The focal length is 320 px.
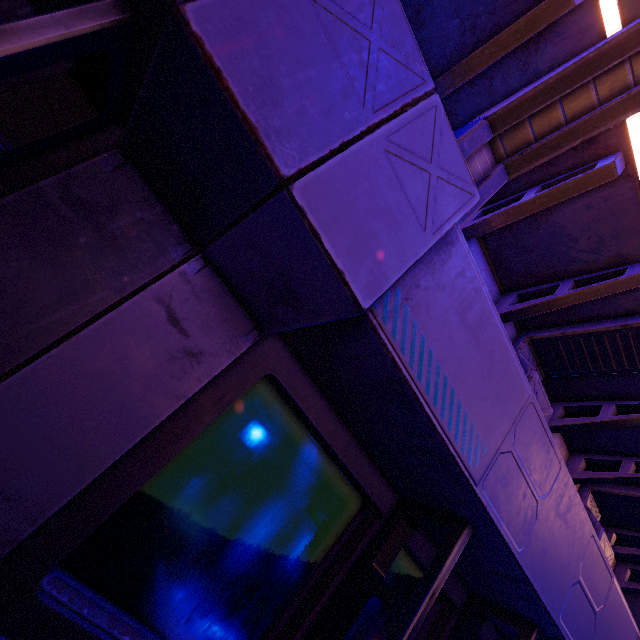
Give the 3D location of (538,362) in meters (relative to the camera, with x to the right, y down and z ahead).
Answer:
(1.70, 0.33, 2.48)

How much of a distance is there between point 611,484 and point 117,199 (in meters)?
4.32

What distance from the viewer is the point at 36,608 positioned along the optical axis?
1.11 metres

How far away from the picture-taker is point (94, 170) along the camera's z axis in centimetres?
109

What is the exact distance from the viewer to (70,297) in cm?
106

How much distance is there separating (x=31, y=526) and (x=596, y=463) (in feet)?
12.8

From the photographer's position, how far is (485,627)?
96.7 inches

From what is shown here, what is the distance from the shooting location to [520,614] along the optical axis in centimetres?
210

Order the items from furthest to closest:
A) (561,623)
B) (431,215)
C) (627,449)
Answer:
(627,449) → (561,623) → (431,215)

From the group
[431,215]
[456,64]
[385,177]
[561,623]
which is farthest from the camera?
[561,623]

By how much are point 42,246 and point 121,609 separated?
60.5 inches

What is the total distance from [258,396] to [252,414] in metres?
0.10

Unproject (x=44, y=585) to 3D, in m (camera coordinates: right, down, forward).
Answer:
(-1.02, 0.98, 1.18)

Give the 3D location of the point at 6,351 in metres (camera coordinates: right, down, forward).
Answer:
(-0.96, 0.10, 0.98)

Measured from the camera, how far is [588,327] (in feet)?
7.16

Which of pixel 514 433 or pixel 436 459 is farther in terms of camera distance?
pixel 514 433

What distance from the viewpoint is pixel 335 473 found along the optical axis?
77.0 inches

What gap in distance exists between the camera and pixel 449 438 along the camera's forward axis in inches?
55.2

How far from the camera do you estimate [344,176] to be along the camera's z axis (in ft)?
3.10

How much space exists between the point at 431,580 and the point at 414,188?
1836 mm

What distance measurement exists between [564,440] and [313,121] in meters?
3.43

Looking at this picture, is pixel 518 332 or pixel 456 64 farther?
pixel 518 332
